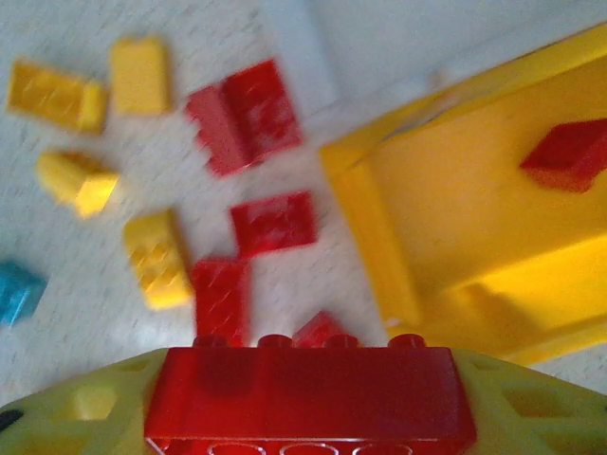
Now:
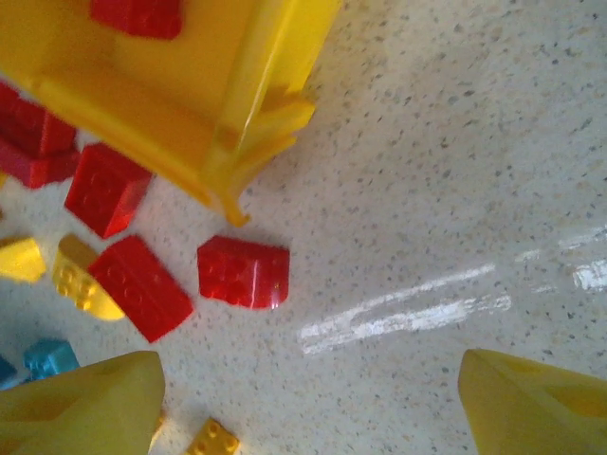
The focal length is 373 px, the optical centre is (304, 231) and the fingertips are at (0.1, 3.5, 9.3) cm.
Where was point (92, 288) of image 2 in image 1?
[174, 278]
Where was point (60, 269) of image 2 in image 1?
[150, 237]
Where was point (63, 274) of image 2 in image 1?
[154, 247]
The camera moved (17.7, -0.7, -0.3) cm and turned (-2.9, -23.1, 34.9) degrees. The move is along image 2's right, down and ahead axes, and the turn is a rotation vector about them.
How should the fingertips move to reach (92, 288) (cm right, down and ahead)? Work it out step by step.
Same point in image 1: (174, 278)
Lens distortion: small
Without the rotation = (174, 278) rotated by (2.9, 23.1, -34.9) degrees = (363, 277)
Parallax in x = 363 - 92 = 271 px
Pixels from centre = 363 - 304 = 59 px
Depth = (focal length * move right - pixels from centre * move ahead) / parallax = (373 * 17.7 - 59 * (-0.3)) / 271 = (6602.1 - (-17.7)) / 271 = 6619.8 / 271 = 24.4 cm
Right of the camera ~ -14.1 cm
Down from the camera ~ 3.8 cm
From the fingertips = (right, down, depth) - fingertips = (-14.1, 3.8, 24.4) - (0.1, 3.5, 9.3) = (-14.2, 0.3, 15.1) cm
If I closed now, would that point be between the fingertips? no
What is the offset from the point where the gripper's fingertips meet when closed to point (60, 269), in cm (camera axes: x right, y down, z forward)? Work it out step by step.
Same point in image 1: (150, 237)
Lens distortion: small
Without the rotation = (150, 237) rotated by (2.9, 23.1, -34.9) degrees = (323, 257)
Parallax in x = 323 - 60 = 263 px
Pixels from centre = 323 - 304 = 19 px
Depth = (focal length * move right - pixels from centre * move ahead) / parallax = (373 * 17.7 - 19 * (-0.3)) / 263 = (6602.1 - (-5.7)) / 263 = 6607.8 / 263 = 25.1 cm
Right of the camera ~ -16.7 cm
Down from the camera ~ 2.6 cm
From the fingertips = (right, down, depth) - fingertips = (-16.7, 2.6, 25.1) - (0.1, 3.5, 9.3) = (-16.8, -0.9, 15.8) cm
If I closed now, would that point be between the fingertips? no
